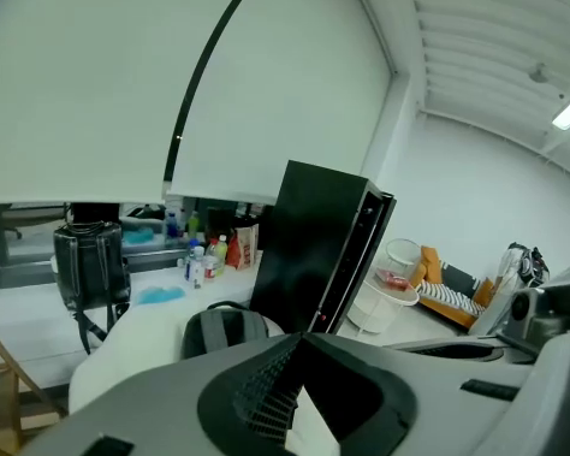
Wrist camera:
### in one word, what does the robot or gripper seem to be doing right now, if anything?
nothing

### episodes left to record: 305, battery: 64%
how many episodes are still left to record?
there are 305 episodes left to record.

### What's the depth to the backpack at pixel (221, 326)?
51 centimeters

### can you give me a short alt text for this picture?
a wide-angle view of a white room with pulled-down blinds, a tall black cabinet, bags and a cluster of bottles.

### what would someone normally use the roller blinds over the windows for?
blocking out sunlight

